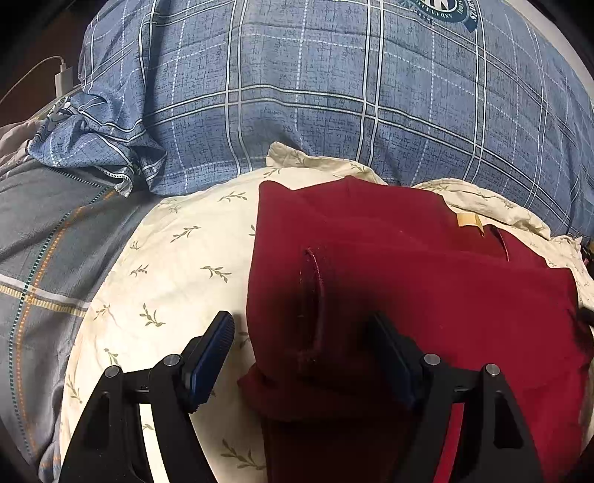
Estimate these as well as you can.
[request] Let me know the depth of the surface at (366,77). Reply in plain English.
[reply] The surface at (366,77) sits about 242 mm away.
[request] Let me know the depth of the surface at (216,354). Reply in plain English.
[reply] The surface at (216,354) sits about 89 mm away.
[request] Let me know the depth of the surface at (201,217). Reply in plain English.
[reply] The surface at (201,217) sits about 232 mm away.
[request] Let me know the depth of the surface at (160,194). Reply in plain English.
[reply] The surface at (160,194) sits about 326 mm away.
